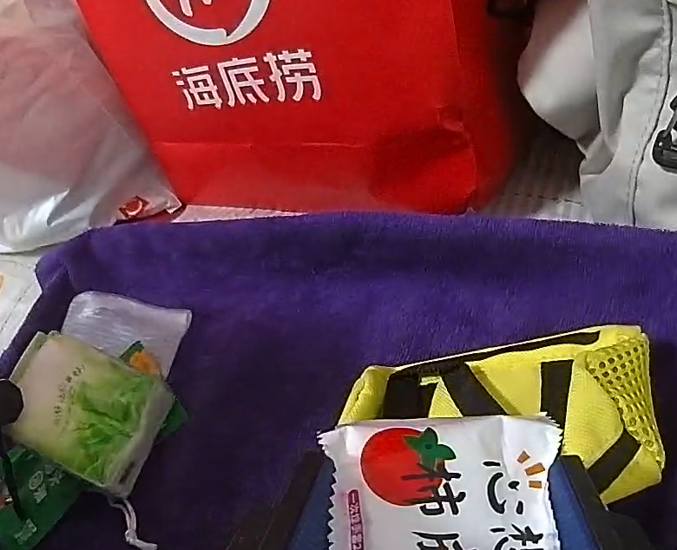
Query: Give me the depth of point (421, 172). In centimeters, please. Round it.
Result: 25 cm
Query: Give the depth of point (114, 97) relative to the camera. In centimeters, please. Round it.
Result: 34 cm
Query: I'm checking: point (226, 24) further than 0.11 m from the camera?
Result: Yes
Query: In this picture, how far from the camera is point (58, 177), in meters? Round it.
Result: 0.33 m
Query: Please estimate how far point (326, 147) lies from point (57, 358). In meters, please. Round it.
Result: 0.17 m
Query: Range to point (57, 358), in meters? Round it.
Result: 0.23 m
